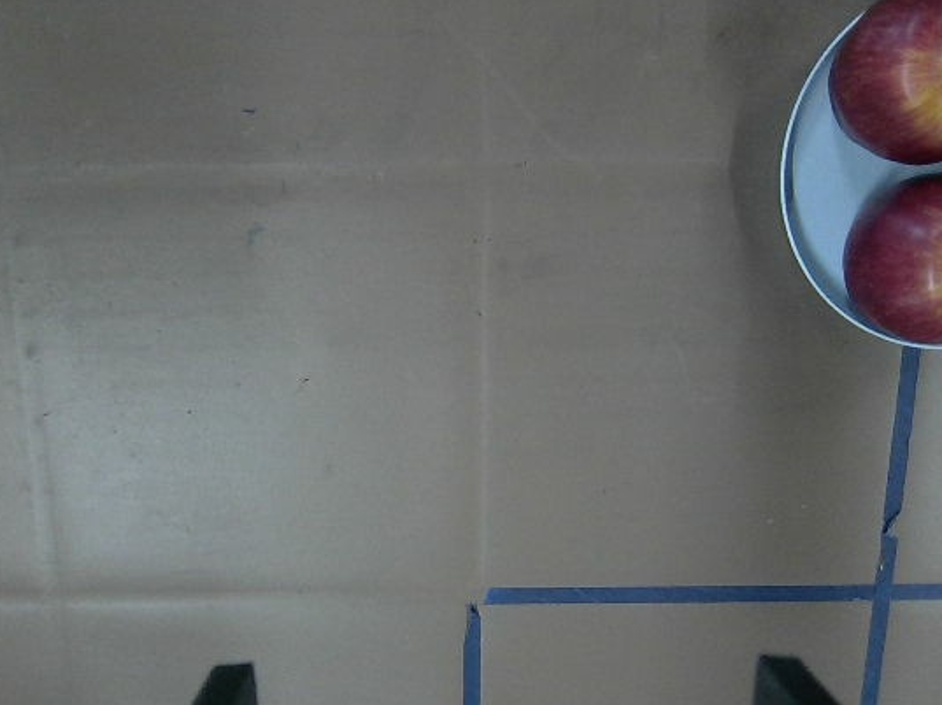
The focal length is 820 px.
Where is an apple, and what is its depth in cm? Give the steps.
Location: (921, 244)
Edge pixels: (920, 178), (920, 342)
Apparent span = 342 - 178 = 164 px
Real span: about 7.7 cm
Depth = focal length * real span / apparent span = 820 * 7.7 / 164 = 38.5 cm
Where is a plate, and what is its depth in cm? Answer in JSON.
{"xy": [828, 176], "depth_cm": 41.3}
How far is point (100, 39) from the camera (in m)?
0.408
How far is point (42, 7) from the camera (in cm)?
40.5
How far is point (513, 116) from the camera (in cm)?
41.5
